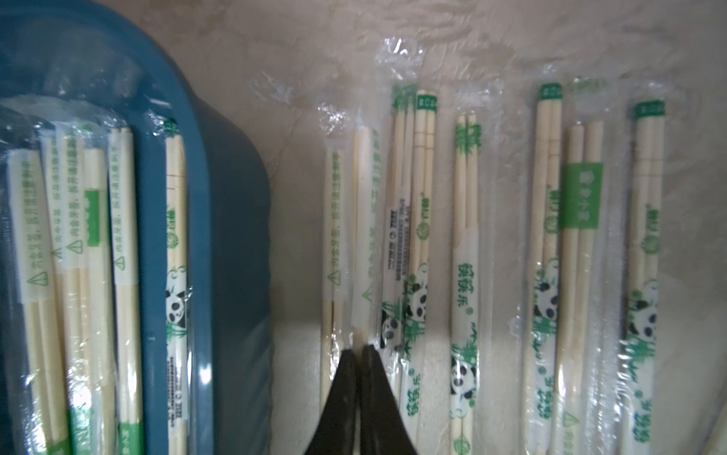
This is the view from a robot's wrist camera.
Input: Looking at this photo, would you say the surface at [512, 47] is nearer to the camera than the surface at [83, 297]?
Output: Yes
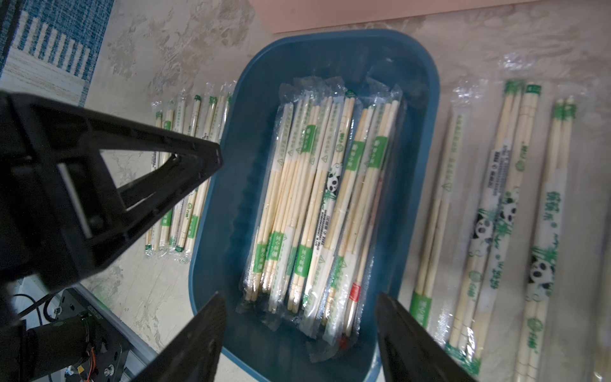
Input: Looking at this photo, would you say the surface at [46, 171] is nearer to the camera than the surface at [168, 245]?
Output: Yes
